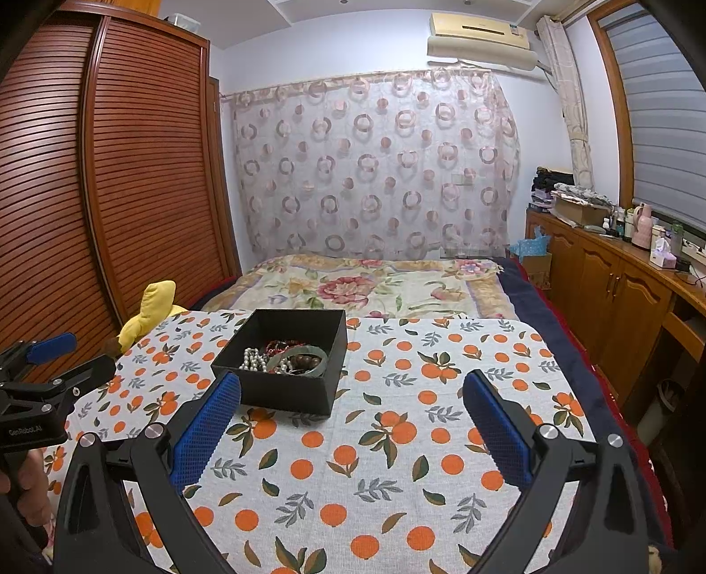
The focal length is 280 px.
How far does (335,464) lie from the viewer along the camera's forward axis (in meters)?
0.207

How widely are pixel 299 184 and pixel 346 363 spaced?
202.4cm

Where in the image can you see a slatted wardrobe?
(107,196)

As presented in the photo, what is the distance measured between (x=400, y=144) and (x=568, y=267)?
4.820 ft

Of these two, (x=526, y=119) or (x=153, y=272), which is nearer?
(x=153, y=272)

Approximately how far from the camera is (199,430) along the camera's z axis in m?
0.068

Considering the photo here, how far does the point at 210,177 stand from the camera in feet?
3.860

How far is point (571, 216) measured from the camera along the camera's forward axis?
126.6cm

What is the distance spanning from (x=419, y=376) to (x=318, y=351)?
0.124 meters

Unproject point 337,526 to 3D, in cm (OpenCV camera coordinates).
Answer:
(-1.2, 18.2, 15.0)

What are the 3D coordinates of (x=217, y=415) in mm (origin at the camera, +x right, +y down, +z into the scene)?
(-49, 46, 83)

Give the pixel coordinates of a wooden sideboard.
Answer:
(620, 286)

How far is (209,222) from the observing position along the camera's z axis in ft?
4.035

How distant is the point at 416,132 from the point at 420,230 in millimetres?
785

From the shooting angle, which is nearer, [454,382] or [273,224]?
[454,382]

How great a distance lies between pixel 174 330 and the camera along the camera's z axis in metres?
0.438

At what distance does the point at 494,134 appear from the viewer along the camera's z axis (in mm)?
1667

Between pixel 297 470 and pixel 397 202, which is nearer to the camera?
pixel 297 470

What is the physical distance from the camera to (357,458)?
21.1 centimetres
